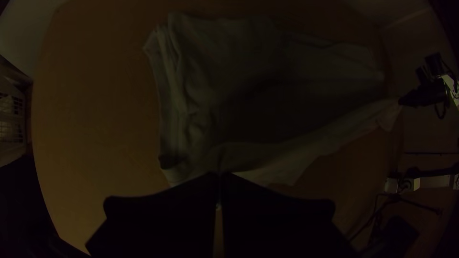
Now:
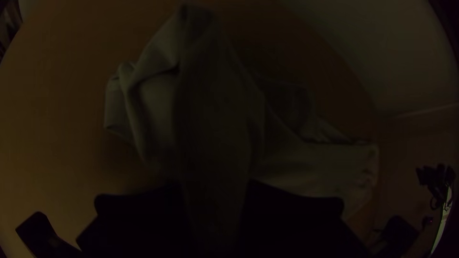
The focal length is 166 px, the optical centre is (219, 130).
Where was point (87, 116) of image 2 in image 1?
[89, 82]
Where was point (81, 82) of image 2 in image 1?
[83, 71]
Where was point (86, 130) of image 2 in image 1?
[90, 87]
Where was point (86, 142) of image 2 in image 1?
[91, 92]
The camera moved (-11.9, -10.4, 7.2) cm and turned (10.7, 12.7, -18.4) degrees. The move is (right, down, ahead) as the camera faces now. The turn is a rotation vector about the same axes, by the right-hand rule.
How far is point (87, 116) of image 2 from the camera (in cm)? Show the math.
Match in image 1: (89, 82)
Lens distortion: too large to triangulate
Estimated depth ≈ 9.9 cm
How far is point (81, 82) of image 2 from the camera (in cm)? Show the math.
Match in image 1: (83, 71)
Lens distortion: too large to triangulate
Estimated depth ≈ 9.8 cm
